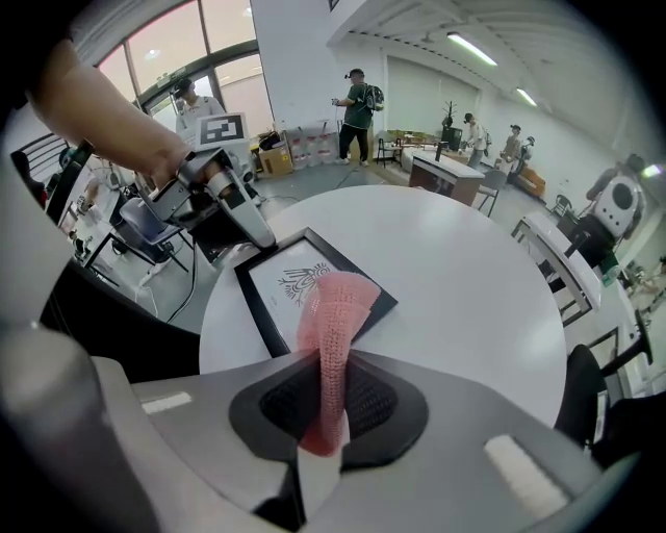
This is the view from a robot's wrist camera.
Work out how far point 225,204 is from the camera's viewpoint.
5.8 in
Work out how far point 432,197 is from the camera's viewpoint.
10.7 in
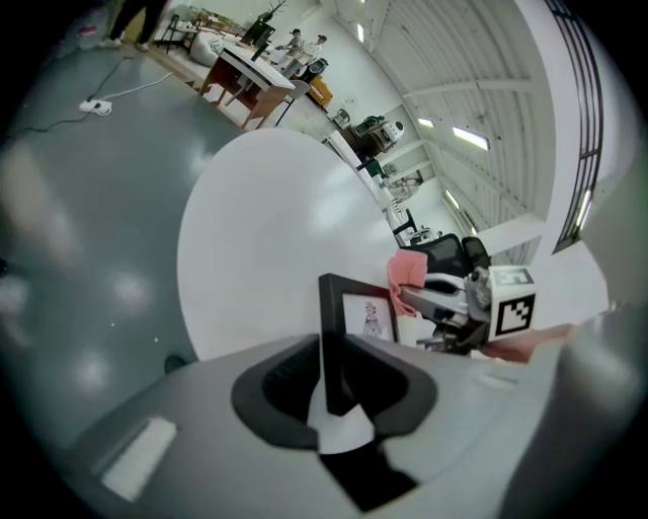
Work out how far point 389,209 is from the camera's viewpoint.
69.9 in
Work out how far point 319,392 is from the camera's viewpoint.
3.6 in
